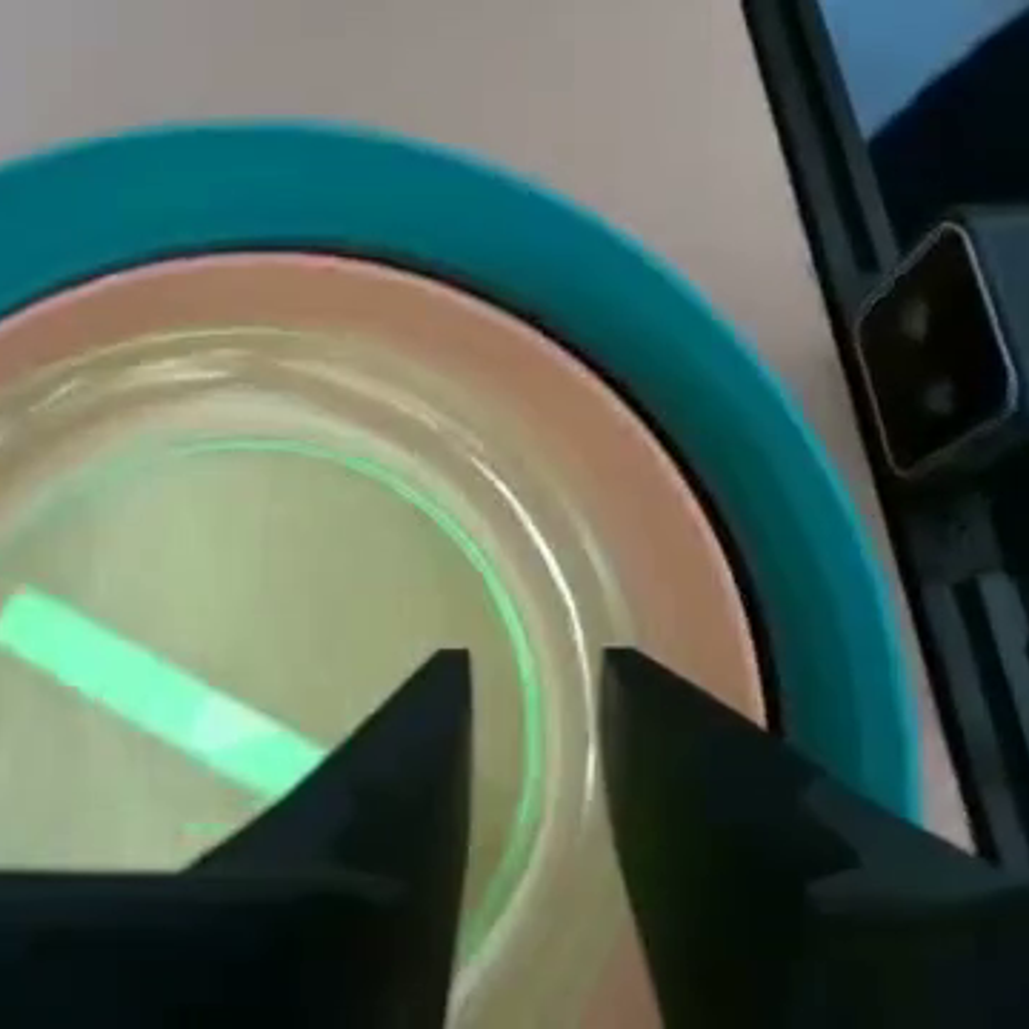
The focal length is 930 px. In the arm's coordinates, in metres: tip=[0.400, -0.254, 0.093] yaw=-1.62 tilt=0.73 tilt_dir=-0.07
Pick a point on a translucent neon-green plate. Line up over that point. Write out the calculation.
Translucent neon-green plate: at (167, 687)
Spot straight below the gripper: (493, 767)
Gap right in the image ≈ -0.067 m
Gap up in the image ≈ 0.017 m
Image right, in the arm's axes = (cos(yaw), sin(yaw)) = (cos(-1.62), sin(-1.62)) = (-0.049, -0.999)
Image up, in the arm's axes = (-sin(yaw), cos(yaw)) = (0.999, -0.049)
Move = gap right × image right + gap up × image up = -0.067 × (-0.049, -0.999) + 0.017 × (0.999, -0.049) = (0.020, 0.066) m
New position = tip + move = (0.400, -0.254) + (0.020, 0.066) = (0.420, -0.188) m
Length of the move = √(0.020² + 0.066²) = 0.069 m
Lined up before the move (within 0.02 m)? 0.069 ≥ 0.02, so no
